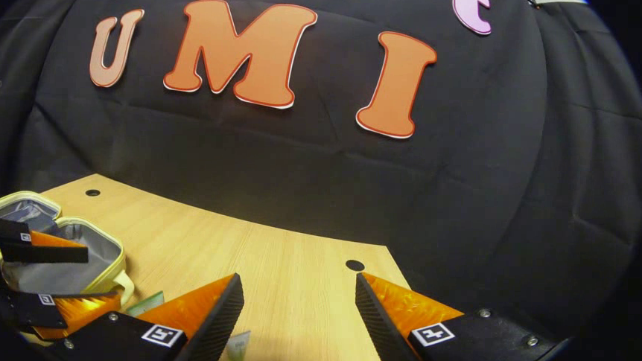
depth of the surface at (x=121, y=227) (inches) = 17.2
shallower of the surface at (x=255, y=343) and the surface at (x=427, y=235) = surface at (x=255, y=343)
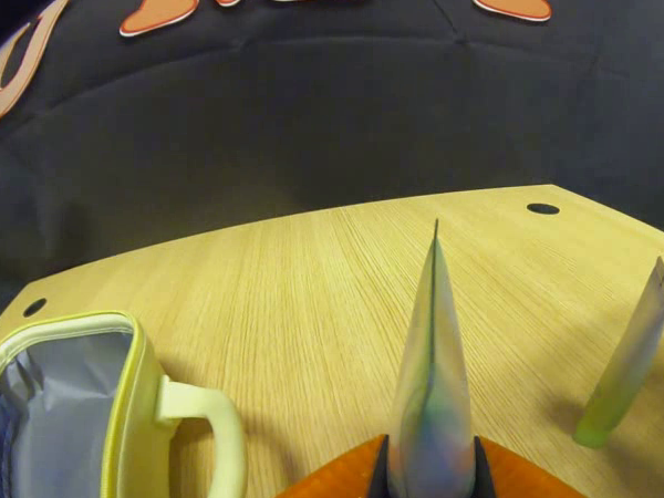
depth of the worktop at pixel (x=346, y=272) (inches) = 15.1
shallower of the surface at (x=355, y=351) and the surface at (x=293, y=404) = surface at (x=293, y=404)
